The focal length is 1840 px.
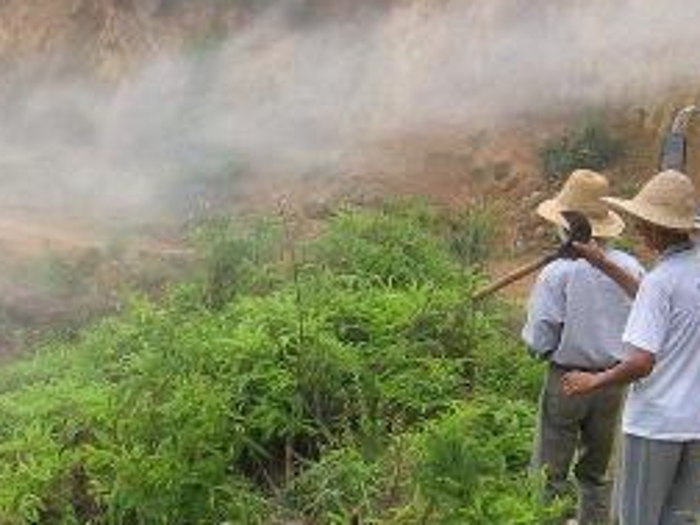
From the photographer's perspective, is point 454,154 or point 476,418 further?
point 454,154

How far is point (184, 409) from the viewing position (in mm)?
8138

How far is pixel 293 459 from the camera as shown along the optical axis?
8077 millimetres

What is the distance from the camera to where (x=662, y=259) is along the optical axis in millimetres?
6427

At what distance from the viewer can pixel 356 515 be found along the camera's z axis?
600cm

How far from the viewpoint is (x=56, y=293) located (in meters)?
19.9

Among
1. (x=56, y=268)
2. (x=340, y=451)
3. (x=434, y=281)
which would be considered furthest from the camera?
(x=56, y=268)

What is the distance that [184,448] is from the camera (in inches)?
315

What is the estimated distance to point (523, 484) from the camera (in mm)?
6303

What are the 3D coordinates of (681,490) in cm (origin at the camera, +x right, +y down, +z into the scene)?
(113, 78, 650)

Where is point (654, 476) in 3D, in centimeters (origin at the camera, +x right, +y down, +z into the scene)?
(102, 72, 642)

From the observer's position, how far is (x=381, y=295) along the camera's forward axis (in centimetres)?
960

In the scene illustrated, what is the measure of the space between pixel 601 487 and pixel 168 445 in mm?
1876

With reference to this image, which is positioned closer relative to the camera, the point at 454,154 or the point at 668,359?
the point at 668,359

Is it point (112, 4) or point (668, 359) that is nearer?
point (668, 359)

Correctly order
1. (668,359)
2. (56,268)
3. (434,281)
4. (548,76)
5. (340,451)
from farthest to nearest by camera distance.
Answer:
(548,76) → (56,268) → (434,281) → (340,451) → (668,359)

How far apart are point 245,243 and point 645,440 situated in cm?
826

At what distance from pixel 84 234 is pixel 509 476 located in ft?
57.9

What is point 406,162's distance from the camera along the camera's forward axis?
2494 centimetres

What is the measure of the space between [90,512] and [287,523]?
1.35 m

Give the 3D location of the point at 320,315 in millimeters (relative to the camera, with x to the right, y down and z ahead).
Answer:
(-145, 256, 8993)

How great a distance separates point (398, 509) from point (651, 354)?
1.00 meters

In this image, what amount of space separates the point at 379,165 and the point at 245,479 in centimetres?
1723
